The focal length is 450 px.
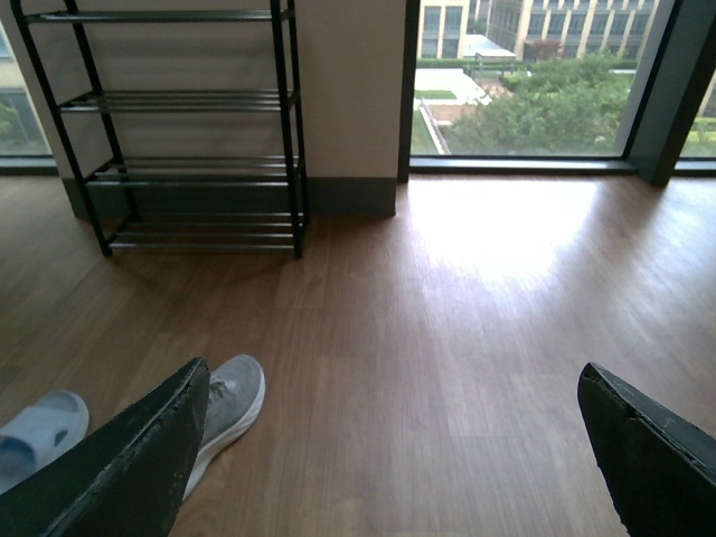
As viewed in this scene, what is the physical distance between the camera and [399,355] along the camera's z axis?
798mm

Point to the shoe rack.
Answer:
[190, 134]

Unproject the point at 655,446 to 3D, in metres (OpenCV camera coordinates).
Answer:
(0.051, 0.030, 0.076)

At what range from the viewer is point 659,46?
4.438 feet

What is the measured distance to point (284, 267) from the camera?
1035 millimetres

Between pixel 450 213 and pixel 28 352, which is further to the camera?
pixel 450 213

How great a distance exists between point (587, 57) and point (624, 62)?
12.5 centimetres

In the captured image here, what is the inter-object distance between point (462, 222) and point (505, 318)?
1.370 feet

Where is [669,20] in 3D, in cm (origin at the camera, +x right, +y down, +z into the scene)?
(92.7, -75.4, 131.6)

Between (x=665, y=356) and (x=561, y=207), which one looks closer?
(x=665, y=356)

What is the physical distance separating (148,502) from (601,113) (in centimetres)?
179.6

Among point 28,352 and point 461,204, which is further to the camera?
point 461,204

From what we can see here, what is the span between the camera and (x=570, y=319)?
2.897ft

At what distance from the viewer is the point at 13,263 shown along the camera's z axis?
104.7 centimetres

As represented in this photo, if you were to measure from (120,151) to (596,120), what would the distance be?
1523 mm

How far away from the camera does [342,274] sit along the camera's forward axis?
1013mm

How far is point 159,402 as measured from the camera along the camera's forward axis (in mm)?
80

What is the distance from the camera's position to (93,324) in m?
0.862
